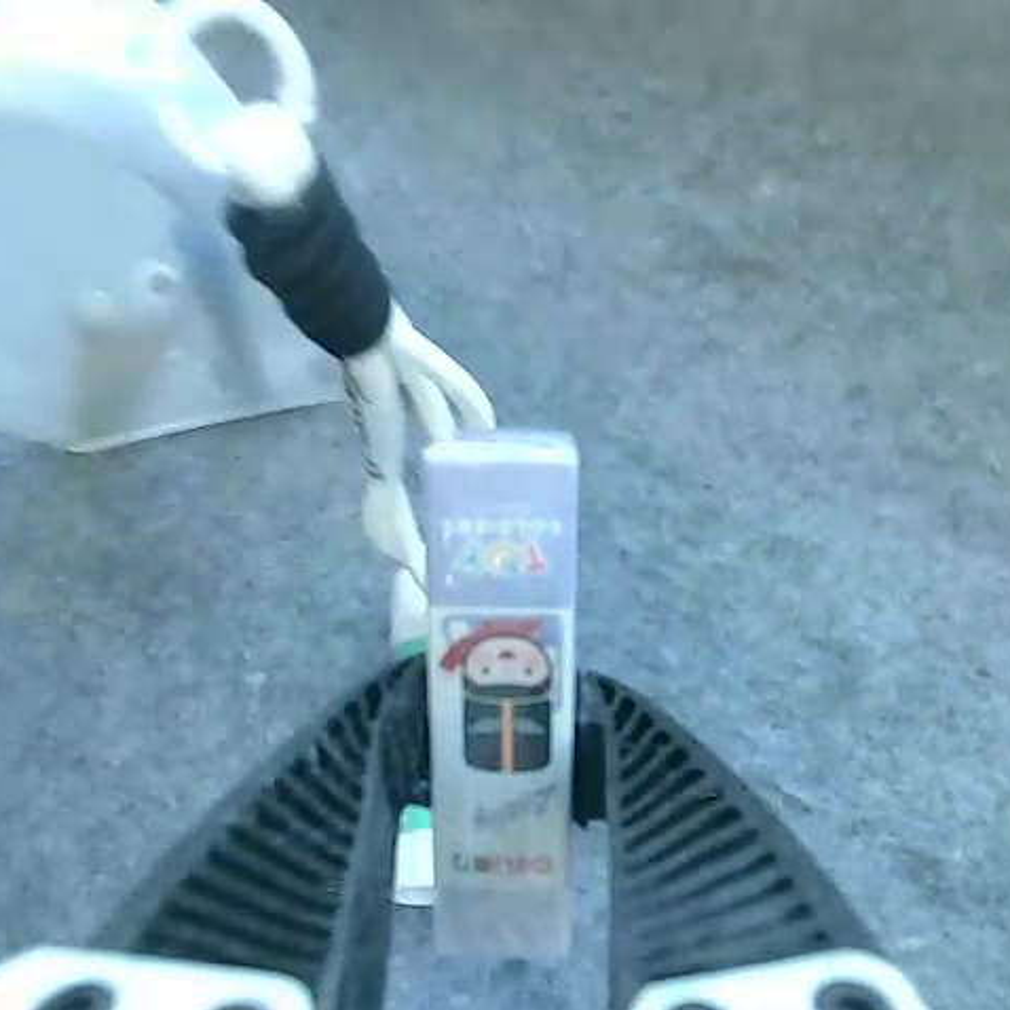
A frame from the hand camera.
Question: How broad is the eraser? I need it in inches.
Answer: About 0.7 in.

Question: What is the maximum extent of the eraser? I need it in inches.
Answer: About 2.6 in.

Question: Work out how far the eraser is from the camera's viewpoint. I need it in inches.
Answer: About 4.3 in.

